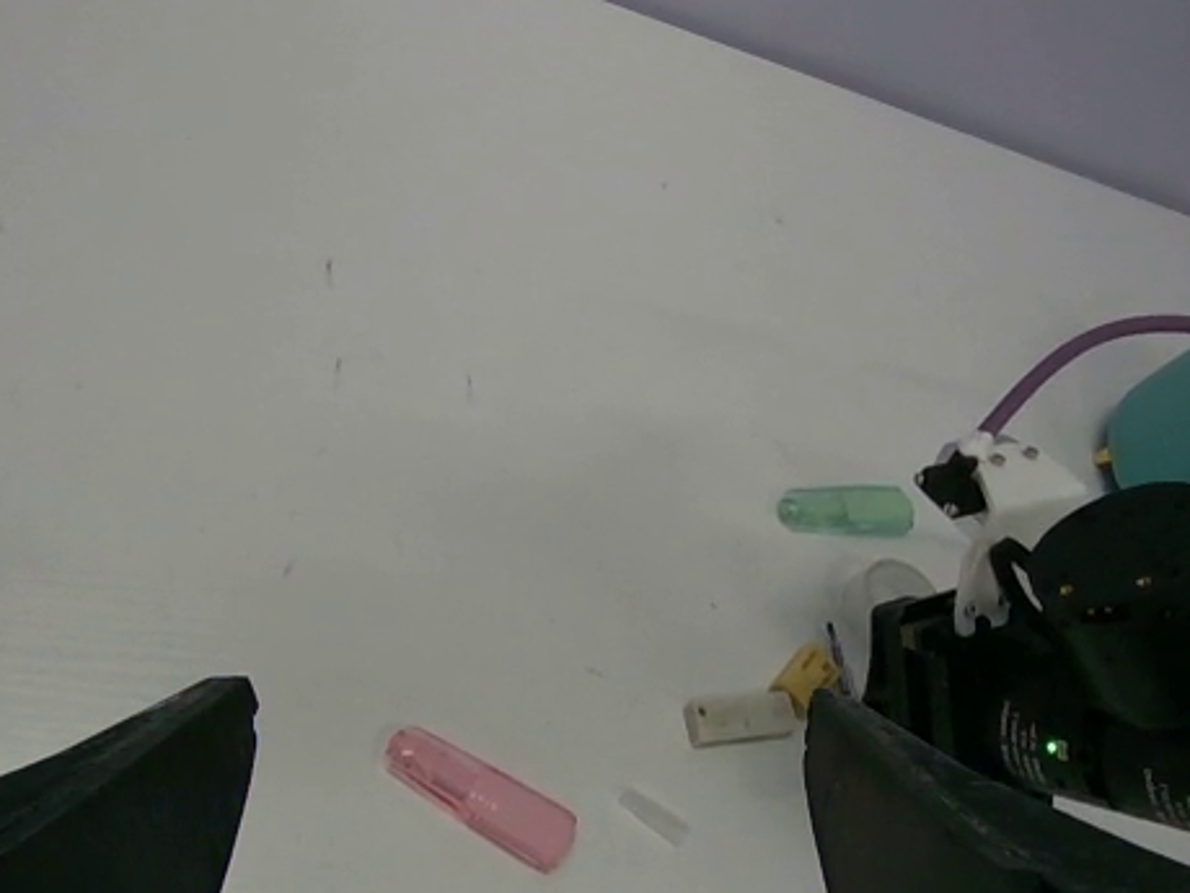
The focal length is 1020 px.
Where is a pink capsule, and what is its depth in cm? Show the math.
Location: (477, 798)
Endpoints: (388, 745), (570, 850)
Span in the image = √((570 - 388)² + (850 - 745)²) = 210 px
Actual span ≈ 8.6 cm
Depth = focal length × actual span / span in the image = 1020 × 8.6 / 210 = 41.8 cm
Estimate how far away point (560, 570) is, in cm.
47.6
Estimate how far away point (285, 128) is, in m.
0.508
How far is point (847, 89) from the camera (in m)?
0.729
